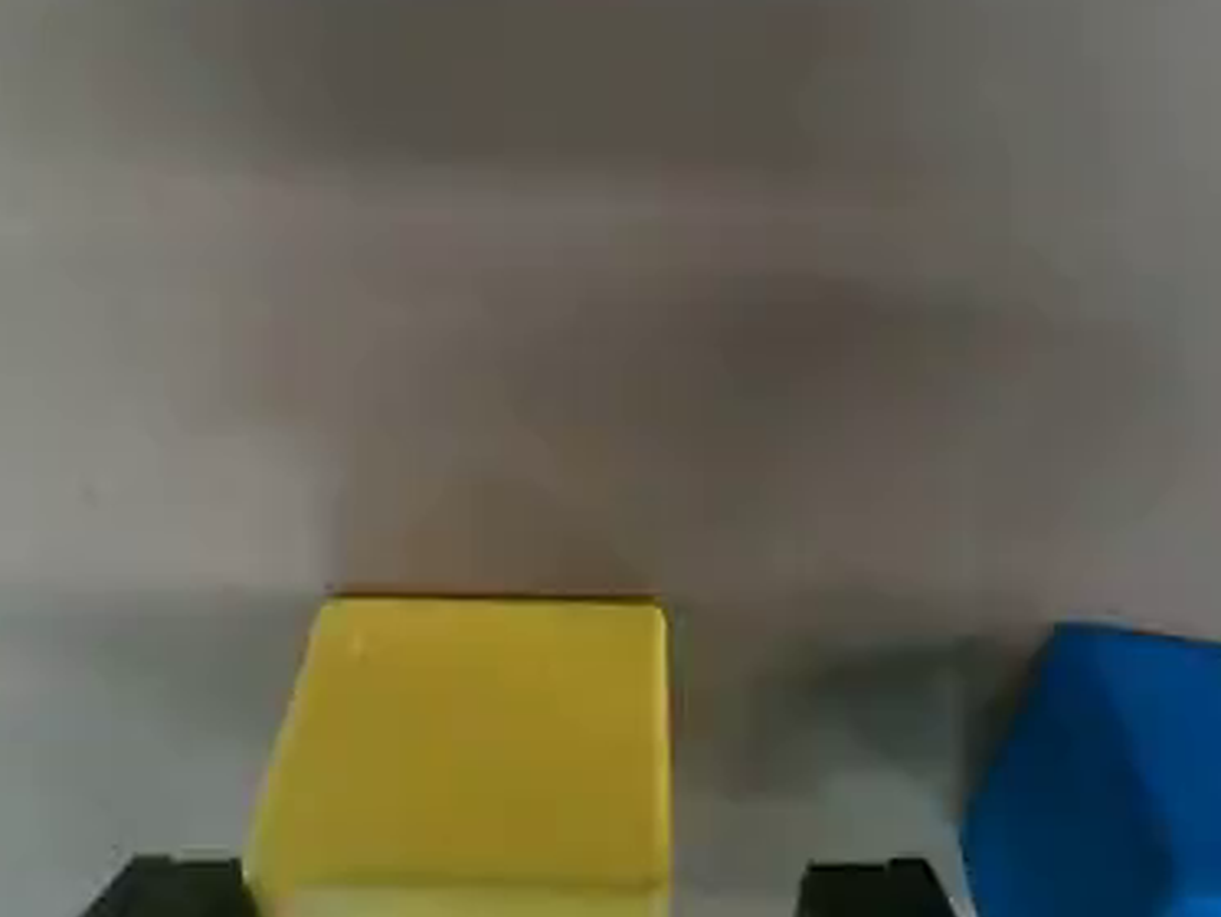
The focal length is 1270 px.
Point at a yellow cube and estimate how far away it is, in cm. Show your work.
Position in the image: (459, 856)
Edge pixels: (250, 853), (669, 853)
Apparent size = 669 - 250 = 419 px
Real size ≈ 4.6 cm
Distance from the camera = focal length * real size / apparent size = 1270 * 4.6 / 419 = 13.9 cm
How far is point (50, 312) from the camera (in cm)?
15.5
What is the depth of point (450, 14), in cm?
13.5
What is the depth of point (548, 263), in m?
0.151
